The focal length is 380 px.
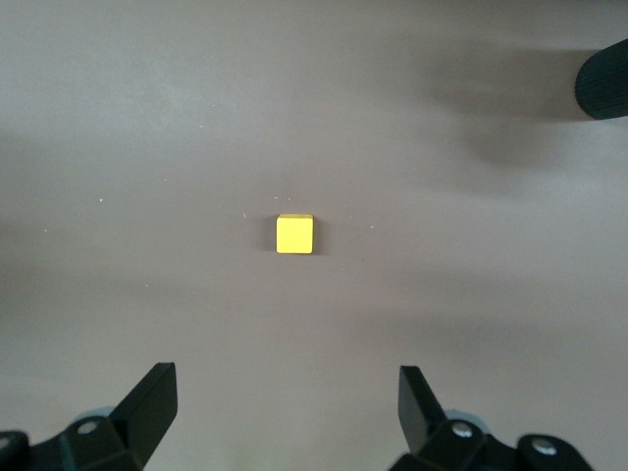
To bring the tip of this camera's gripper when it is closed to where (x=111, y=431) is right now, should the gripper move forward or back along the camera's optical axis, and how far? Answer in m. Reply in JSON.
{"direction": "back", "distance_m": 0.055}

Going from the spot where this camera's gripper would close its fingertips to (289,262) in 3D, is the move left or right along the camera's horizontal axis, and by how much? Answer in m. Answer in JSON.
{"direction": "left", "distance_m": 0.030}

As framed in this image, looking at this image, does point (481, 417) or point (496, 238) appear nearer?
point (496, 238)

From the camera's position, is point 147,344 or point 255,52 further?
point 147,344

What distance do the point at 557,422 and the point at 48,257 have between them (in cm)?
87.3

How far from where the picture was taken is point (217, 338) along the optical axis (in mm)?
612

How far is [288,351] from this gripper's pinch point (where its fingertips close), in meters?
0.47

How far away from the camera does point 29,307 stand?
0.60 meters

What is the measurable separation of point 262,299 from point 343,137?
0.28 m

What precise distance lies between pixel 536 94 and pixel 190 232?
545 millimetres

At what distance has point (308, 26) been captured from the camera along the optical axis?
1.725 ft

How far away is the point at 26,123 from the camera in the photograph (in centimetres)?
55.3

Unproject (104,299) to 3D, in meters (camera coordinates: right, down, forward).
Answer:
(-0.338, 0.100, 0.602)

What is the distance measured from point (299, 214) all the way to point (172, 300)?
24.6 centimetres

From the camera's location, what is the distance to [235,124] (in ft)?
1.81

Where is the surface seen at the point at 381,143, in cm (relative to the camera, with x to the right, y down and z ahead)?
(9.5, -13.6, 55.4)

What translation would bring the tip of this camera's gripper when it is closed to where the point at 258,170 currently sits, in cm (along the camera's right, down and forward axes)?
(-7.5, -15.9, 39.9)

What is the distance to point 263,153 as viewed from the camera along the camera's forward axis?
55.8cm

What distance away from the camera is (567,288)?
59.1 cm

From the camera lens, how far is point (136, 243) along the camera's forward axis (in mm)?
585

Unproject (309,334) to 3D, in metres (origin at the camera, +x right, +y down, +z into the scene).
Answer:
(-0.011, 0.156, 0.609)

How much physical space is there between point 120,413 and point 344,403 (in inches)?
22.57

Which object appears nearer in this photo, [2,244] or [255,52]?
[255,52]

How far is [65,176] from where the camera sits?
1.859ft

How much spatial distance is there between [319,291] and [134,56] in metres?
0.44
